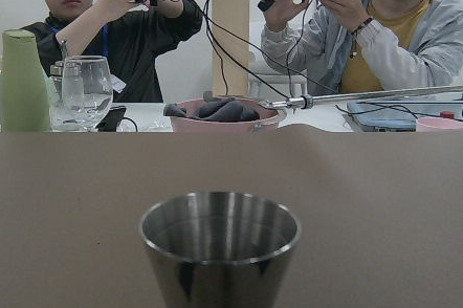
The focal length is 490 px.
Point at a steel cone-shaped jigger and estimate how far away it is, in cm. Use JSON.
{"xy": [219, 247], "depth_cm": 16.3}
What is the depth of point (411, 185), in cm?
48.9
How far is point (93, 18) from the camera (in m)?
1.246
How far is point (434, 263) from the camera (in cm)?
34.6
